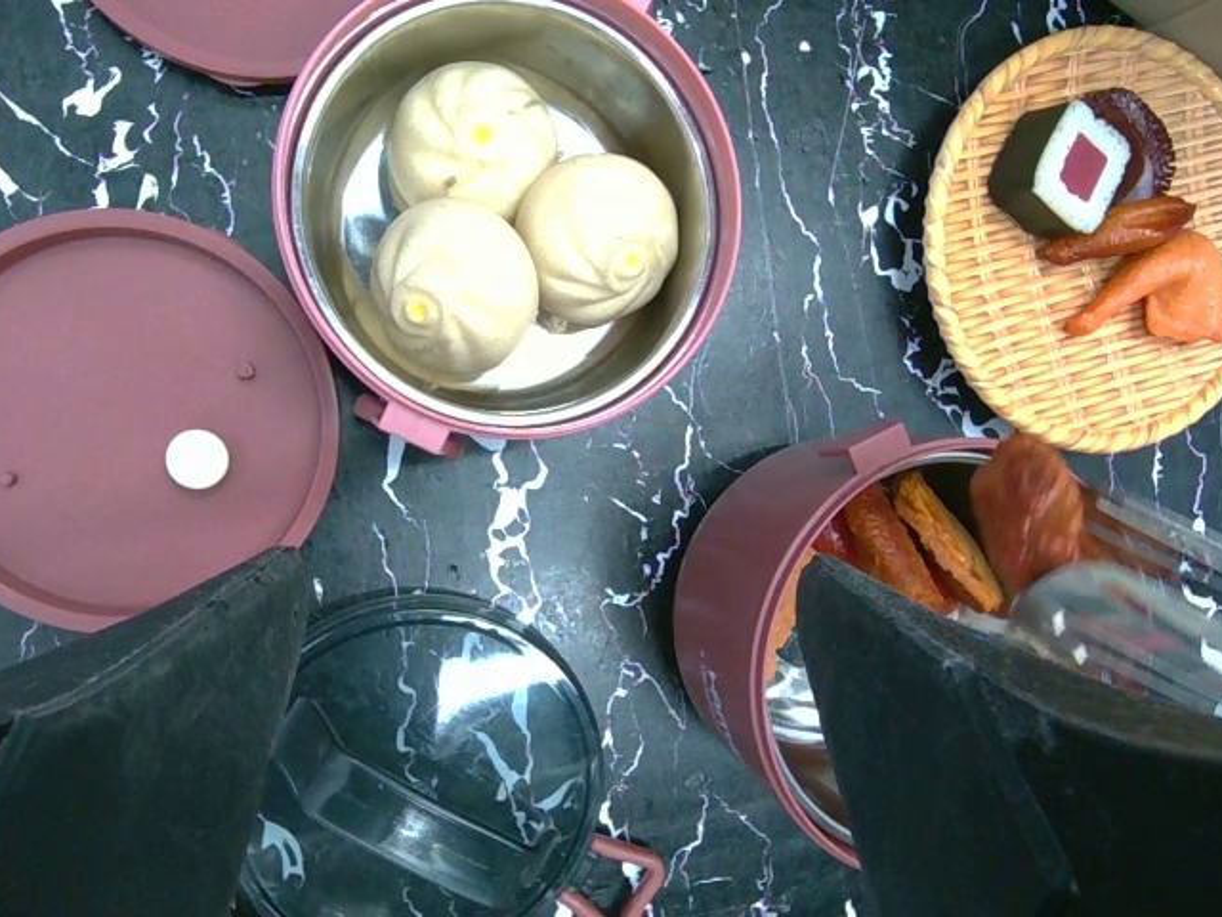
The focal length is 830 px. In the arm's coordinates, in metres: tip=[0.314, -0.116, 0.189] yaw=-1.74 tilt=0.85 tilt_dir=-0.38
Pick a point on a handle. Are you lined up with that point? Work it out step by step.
Handle: at (619, 851)
Going straight down, the gripper lands at: (452, 492)
Error right in the image ≈ 0.066 m
Error up in the image ≈ -0.147 m
Image right, in the arm's axes = (cos(yaw), sin(yaw)) = (cos(-1.74), sin(-1.74)) = (-0.168, -0.986)
Image up, in the arm's axes = (-sin(yaw), cos(yaw)) = (0.986, -0.168)
Move = error right × image right + error up × image up = 0.066 × (-0.168, -0.986) + (-0.147) × (0.986, -0.168) = (-0.156, -0.040) m
Goal = tip + move = (0.314, -0.116) + (-0.156, -0.040) = (0.158, -0.156) m
Distance to move = √((-0.156)² + (-0.040)²) = 0.161 m
Lined up (within 0.02 m)? 0.161 ≥ 0.02, so no
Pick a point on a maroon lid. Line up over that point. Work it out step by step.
Maroon lid: at (107, 335)
Going straight down, the gripper lands at: (452, 492)
Error right in the image ≈ -0.119 m
Error up in the image ≈ 0.057 m
Image right, in the arm's axes = (cos(yaw), sin(yaw)) = (cos(-1.74), sin(-1.74)) = (-0.168, -0.986)
Image up, in the arm's axes = (-sin(yaw), cos(yaw)) = (0.986, -0.168)
Move = error right × image right + error up × image up = -0.119 × (-0.168, -0.986) + 0.057 × (0.986, -0.168) = (0.076, 0.108) m
Goal = tip + move = (0.314, -0.116) + (0.076, 0.108) = (0.390, -0.008) m
Distance to move = √(0.076² + 0.108²) = 0.132 m
Lined up already (within 0.02 m)? 0.132 ≥ 0.02, so no
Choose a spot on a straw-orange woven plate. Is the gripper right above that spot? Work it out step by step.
Straw-orange woven plate: at (1108, 390)
Going straight down, the gripper lands at: (452, 492)
Error right in the image ≈ 0.286 m
Error up in the image ≈ 0.041 m
Image right, in the arm's axes = (cos(yaw), sin(yaw)) = (cos(-1.74), sin(-1.74)) = (-0.168, -0.986)
Image up, in the arm's axes = (-sin(yaw), cos(yaw)) = (0.986, -0.168)
Move = error right × image right + error up × image up = 0.286 × (-0.168, -0.986) + 0.041 × (0.986, -0.168) = (-0.008, -0.289) m
Goal = tip + move = (0.314, -0.116) + (-0.008, -0.289) = (0.306, -0.405) m
Distance to move = √((-0.008)² + (-0.289)²) = 0.289 m
Lined up (within 0.02 m)? 0.289 ≥ 0.02, so no
